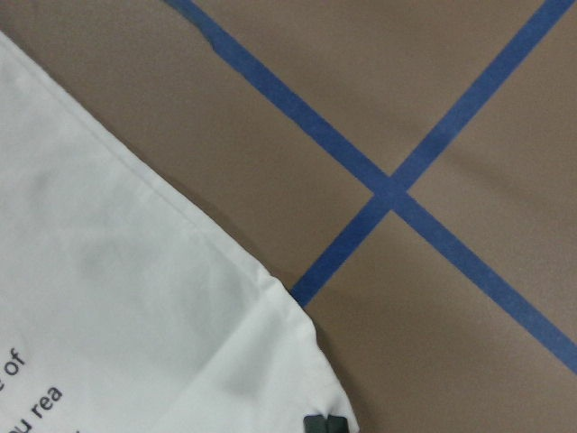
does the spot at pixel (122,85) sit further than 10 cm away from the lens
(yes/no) yes
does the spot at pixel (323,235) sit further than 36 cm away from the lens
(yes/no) no
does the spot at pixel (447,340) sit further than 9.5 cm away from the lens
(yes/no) yes
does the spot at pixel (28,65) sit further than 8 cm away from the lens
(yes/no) yes
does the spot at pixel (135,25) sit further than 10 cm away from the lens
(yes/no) yes
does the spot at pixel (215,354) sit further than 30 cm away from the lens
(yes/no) no
